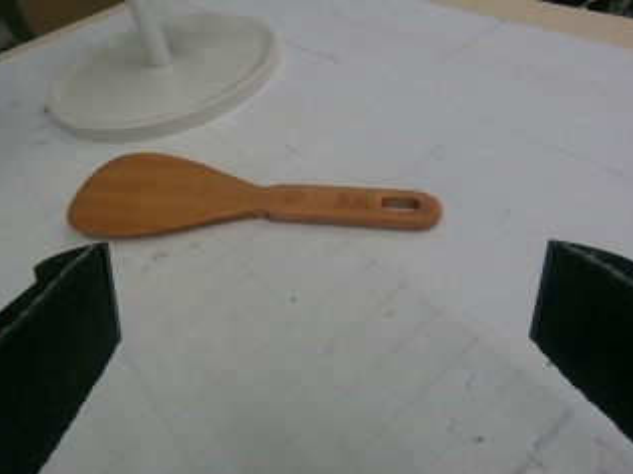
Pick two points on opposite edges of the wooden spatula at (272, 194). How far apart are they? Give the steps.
Physical span ~ 21.2 cm
Edges: (77, 194), (425, 194)
Span in the image = 425 - 77 = 348 px
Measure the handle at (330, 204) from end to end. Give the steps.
Physical span ~ 9.0 cm
Edges: (270, 200), (441, 212)
Span in the image = sqrt((441 - 270)**2 + (212 - 200)**2) = 171 px
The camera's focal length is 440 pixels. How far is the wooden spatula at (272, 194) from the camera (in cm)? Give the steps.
Depth = focal length * physical span / span in the image = 440 * 21.2 / 348 = 26.8 cm
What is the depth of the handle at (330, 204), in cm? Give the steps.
Depth = focal length * physical span / span in the image = 440 * 9.0 / 171 = 23.2 cm
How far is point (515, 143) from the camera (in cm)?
25.7
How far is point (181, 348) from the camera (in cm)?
20.1
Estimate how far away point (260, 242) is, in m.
0.24
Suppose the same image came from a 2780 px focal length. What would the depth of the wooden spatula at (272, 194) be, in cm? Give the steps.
Depth = focal length * physical span / span in the image = 2780 * 21.2 / 348 = 169.4 cm
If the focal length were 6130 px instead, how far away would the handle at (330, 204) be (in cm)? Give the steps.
Depth = focal length * physical span / span in the image = 6130 * 9.0 / 171 = 322.6 cm
